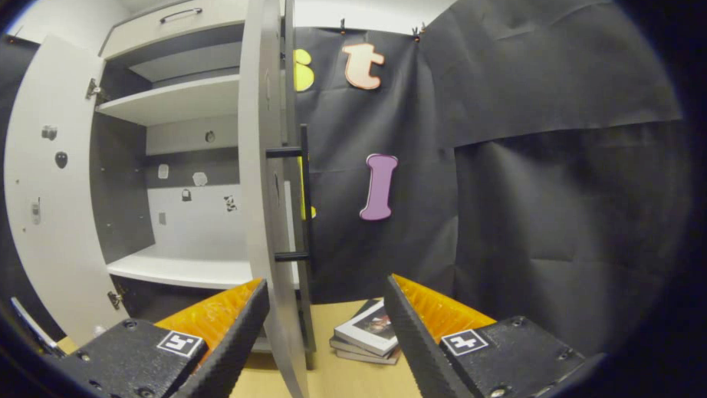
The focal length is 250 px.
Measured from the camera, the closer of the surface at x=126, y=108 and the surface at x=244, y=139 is the surface at x=244, y=139.
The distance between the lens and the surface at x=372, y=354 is 54.7 centimetres.
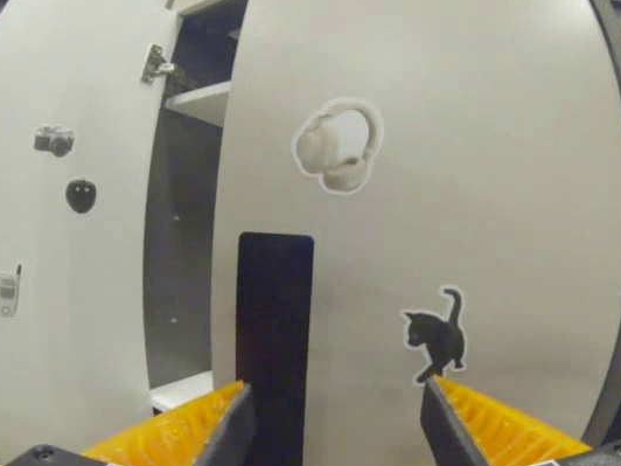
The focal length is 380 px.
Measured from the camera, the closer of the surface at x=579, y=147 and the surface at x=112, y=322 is the surface at x=579, y=147.
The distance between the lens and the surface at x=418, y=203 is 20.7 centimetres.
